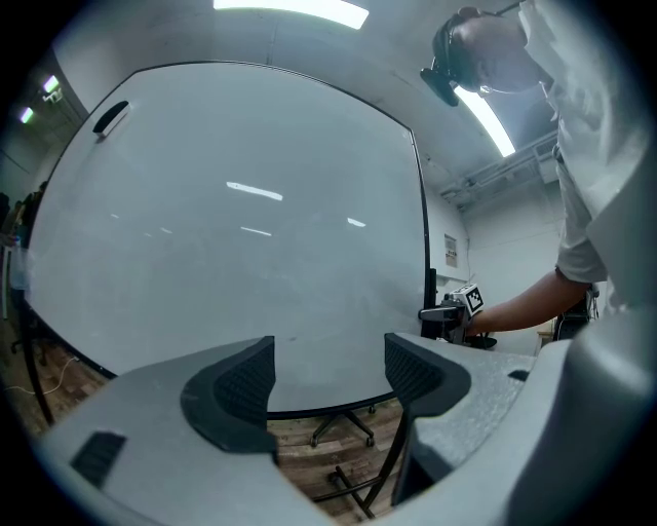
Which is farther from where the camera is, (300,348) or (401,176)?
(401,176)

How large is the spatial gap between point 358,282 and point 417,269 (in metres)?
0.169

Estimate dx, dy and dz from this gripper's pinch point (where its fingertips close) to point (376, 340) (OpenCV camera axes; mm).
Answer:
(68, 78, 126)

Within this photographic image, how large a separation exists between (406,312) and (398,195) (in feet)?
0.928

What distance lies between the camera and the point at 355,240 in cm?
29.3

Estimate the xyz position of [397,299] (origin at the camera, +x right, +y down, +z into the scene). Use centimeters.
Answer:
(14.7, 8.2, 32.0)

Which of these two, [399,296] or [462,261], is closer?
[399,296]

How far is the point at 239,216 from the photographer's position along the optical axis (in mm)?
170

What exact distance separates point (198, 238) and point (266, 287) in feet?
0.343

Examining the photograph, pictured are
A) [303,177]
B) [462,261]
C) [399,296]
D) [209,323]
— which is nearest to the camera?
[209,323]

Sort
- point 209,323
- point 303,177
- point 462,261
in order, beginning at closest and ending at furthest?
1. point 209,323
2. point 303,177
3. point 462,261

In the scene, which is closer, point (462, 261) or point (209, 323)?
point (209, 323)

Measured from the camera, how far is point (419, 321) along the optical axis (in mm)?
338

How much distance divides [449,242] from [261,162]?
341.1cm

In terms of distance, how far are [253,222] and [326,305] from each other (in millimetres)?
143

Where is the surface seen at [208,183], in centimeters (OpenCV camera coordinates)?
(-15.9, -10.3, 15.9)

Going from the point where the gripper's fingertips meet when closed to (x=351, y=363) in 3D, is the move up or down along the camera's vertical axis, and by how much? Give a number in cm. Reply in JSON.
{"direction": "down", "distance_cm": 9.1}

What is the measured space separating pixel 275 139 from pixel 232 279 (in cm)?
21.6

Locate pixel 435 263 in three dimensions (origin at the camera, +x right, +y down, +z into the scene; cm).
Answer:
(179.5, 2.7, 235.6)

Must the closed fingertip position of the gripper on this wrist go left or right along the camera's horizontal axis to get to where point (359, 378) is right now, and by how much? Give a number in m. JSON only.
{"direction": "right", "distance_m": 0.036}

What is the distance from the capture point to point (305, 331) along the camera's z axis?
0.182 metres

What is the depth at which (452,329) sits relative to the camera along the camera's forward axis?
0.316m

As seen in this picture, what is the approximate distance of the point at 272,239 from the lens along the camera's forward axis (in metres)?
0.180

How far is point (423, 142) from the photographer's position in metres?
1.877

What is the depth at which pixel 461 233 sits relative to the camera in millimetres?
2832

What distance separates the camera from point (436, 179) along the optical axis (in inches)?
93.52

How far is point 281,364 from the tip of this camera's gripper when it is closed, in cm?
11.3
